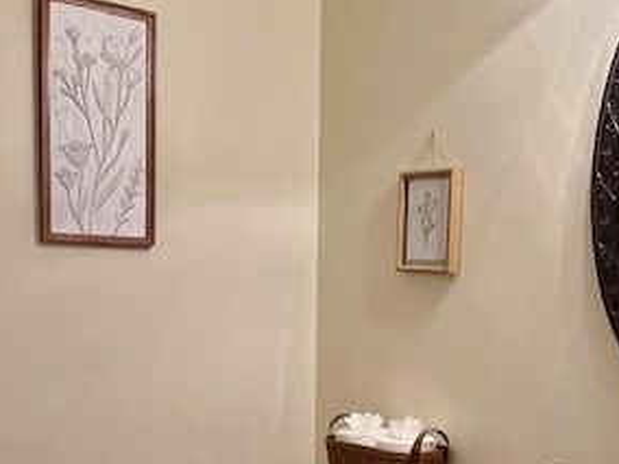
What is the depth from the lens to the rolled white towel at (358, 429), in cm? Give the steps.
Opposite edges: (334, 426), (383, 426)
Real size across the view ≈ 11.8 cm
Size in the image = 383 - 334 = 49 px
Focal length ≈ 910 px
Depth = focal length · real size / size in the image = 910 · 11.8 / 49 = 219.1 cm
